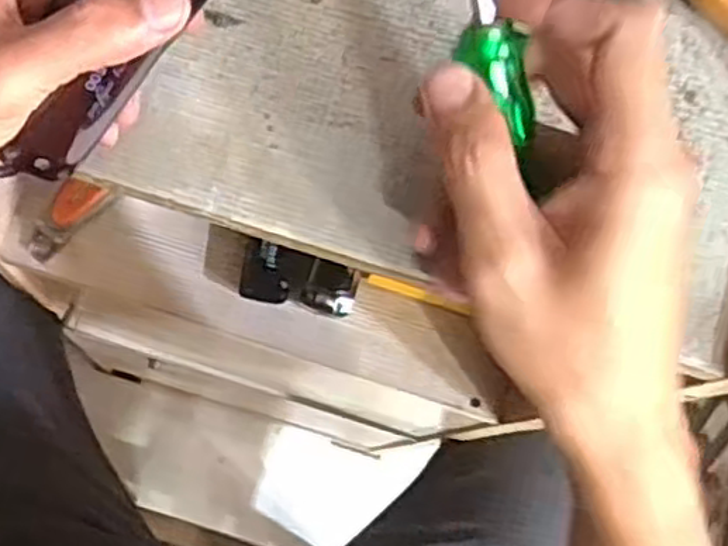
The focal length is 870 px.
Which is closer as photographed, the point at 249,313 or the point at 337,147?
the point at 337,147

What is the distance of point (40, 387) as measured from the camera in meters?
0.647

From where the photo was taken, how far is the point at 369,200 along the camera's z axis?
0.358m

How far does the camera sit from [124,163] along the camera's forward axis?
35.1 centimetres

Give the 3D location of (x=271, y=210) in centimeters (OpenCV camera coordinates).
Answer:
(-3.9, -2.5, 35.3)

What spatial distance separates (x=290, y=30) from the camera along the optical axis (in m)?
0.370

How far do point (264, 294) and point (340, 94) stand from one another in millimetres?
255

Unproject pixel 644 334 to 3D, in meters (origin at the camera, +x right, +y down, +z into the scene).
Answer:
(0.085, 0.019, 0.289)

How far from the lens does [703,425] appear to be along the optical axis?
1012mm

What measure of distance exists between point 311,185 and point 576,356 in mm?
128

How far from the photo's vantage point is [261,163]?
0.357 m

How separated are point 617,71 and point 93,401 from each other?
1.047 meters

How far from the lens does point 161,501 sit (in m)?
1.182

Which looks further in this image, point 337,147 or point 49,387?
point 49,387

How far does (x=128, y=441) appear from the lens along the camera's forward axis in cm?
119.2

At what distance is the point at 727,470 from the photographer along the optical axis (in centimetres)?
93.4

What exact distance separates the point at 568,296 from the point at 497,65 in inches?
3.09

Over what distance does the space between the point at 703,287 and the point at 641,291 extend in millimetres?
100

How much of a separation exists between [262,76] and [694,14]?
179 millimetres

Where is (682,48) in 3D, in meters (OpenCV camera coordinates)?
(0.129, -0.093, 0.393)
